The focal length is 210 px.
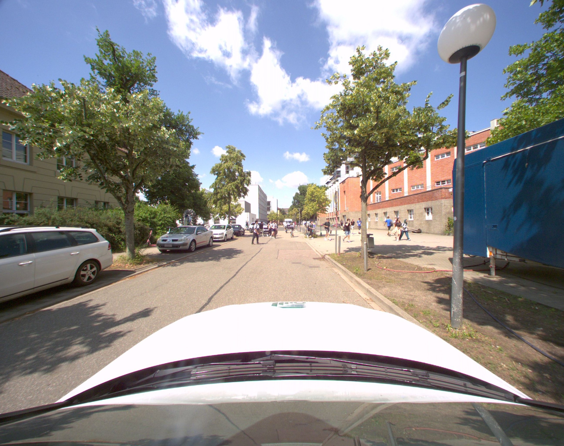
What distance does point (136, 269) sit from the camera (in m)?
7.11

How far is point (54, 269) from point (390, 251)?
37.3 ft

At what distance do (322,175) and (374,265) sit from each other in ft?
14.6

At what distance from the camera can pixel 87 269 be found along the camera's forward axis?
533cm

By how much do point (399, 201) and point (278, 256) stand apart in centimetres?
2151

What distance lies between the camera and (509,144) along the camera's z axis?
173 inches

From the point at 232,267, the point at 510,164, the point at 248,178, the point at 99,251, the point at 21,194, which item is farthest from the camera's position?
the point at 248,178

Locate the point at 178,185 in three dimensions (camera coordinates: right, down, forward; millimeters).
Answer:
(-13836, -4555, 27057)

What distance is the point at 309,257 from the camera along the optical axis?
32.0ft

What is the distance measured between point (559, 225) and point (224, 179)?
2164 cm

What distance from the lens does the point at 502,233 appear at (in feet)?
14.9

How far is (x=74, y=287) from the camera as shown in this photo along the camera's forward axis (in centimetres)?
521

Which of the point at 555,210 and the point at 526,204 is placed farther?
the point at 526,204

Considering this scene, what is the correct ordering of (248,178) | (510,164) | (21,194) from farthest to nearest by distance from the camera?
(248,178) → (21,194) → (510,164)

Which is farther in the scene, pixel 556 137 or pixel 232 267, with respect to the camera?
pixel 232 267

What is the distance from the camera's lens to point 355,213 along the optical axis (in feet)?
120

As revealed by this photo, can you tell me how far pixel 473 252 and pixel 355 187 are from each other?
3291cm

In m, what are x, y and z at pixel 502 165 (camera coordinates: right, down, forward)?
(4.66, -1.20, 4.53)

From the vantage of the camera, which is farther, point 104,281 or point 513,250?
point 104,281

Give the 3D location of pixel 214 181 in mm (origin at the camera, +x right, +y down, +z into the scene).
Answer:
(-7475, -4215, 22192)

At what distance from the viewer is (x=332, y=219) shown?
60003 mm

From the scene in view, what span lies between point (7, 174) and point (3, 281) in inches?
504

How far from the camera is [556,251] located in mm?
3625
